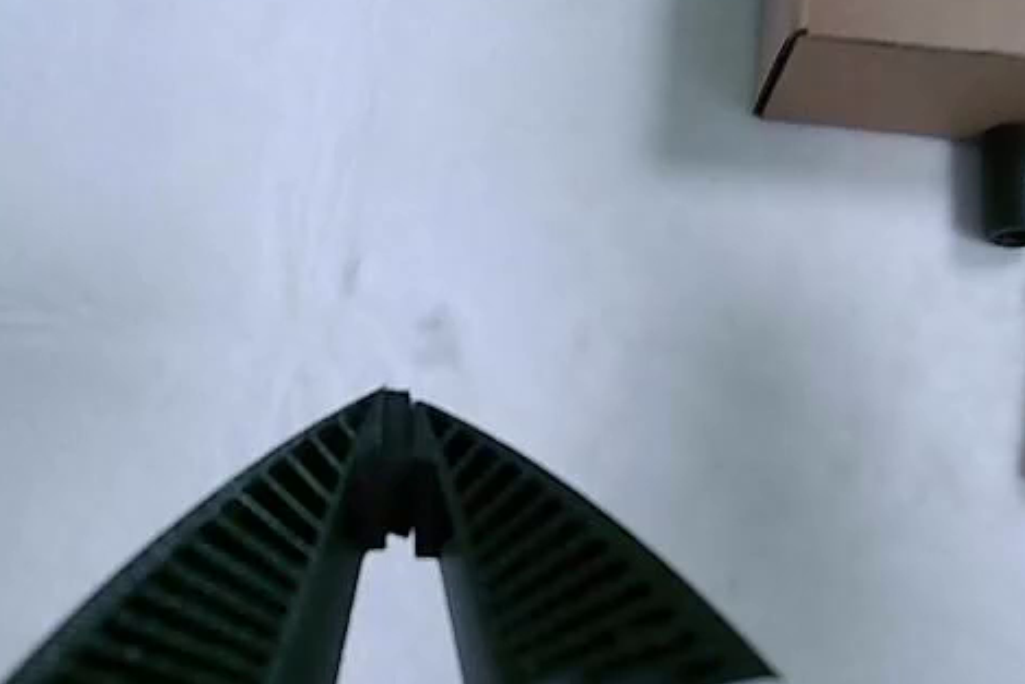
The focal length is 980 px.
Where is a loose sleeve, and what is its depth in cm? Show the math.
Position in the image: (1012, 184)
Opposite edges: (1014, 123), (1014, 248)
Size in the image = 248 − 123 = 125 px
Real size ≈ 3.7 cm
Depth = focal length × real size / size in the image = 980 × 3.7 / 125 = 29.0 cm
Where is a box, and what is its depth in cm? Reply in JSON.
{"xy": [943, 90], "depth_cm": 28.2}
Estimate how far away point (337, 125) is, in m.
0.323
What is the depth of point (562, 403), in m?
0.287
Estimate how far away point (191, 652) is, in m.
0.087
